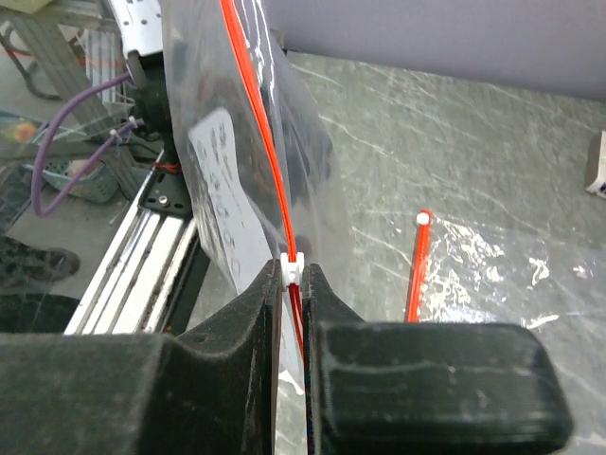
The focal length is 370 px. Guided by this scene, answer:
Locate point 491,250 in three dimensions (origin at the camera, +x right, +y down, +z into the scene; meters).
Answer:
(0.220, 0.031, 0.448)

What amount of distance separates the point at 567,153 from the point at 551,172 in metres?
0.05

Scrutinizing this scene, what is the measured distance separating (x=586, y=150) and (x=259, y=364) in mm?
637

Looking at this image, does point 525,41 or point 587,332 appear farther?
point 525,41

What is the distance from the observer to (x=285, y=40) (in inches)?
25.52

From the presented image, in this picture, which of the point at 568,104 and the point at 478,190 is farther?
the point at 568,104

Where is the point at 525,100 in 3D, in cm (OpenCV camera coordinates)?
(34.4, -19.9, 58.9)

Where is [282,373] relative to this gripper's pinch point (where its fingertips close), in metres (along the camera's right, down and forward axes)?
(-0.024, 0.130, 0.220)

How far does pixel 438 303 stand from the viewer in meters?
0.41

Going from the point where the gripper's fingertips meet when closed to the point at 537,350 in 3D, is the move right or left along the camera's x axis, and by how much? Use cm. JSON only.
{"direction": "right", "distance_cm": 2.4}

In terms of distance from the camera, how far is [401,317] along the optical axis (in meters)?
0.40

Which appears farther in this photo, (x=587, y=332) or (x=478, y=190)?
(x=478, y=190)

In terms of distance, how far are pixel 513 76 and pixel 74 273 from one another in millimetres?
1354

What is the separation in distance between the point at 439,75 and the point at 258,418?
68.6cm

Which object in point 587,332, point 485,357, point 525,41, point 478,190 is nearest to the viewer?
point 485,357

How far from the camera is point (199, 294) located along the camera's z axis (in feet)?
1.34

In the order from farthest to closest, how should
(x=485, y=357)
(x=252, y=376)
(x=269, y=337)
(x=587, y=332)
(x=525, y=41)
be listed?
(x=525, y=41), (x=587, y=332), (x=269, y=337), (x=252, y=376), (x=485, y=357)

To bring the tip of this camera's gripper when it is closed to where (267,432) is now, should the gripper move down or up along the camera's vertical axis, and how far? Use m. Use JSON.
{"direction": "down", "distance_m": 0.035}

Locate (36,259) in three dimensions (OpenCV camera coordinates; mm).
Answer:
(-871, 109, 1171)

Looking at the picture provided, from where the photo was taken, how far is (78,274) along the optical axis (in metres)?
1.24

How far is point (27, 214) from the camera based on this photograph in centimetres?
134.2

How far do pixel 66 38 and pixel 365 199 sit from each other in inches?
30.76

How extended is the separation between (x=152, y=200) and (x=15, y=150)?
0.55 m

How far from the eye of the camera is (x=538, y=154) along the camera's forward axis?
53.1 centimetres

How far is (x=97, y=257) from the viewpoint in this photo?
4.165 feet

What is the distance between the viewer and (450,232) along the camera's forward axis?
1.506 feet

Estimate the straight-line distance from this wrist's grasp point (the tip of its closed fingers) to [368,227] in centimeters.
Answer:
31.9
